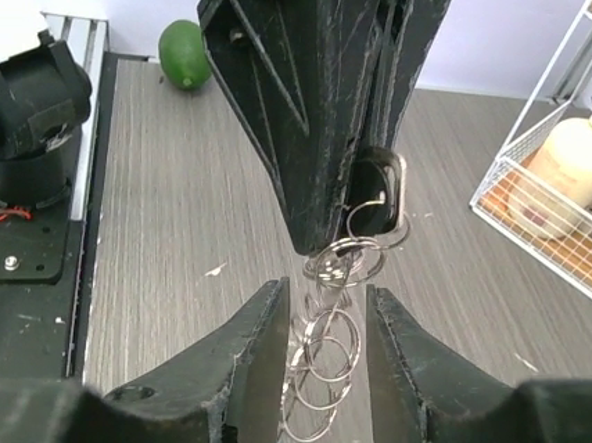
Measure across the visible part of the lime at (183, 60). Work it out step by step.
Physical size ≈ 7.5 cm
Edge pixels: (174, 23), (191, 88)
Size in the image = √((191 - 174)² + (88 - 23)²) = 67 px
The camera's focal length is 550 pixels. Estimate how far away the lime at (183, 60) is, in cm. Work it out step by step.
Distance = focal length × physical size / size in the image = 550 × 7.5 / 67 = 61.6 cm
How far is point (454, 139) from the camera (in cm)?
70.3
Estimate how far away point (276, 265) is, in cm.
49.6
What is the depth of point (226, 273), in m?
0.477
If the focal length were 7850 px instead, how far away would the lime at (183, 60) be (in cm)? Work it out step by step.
Distance = focal length × physical size / size in the image = 7850 × 7.5 / 67 = 878.7 cm
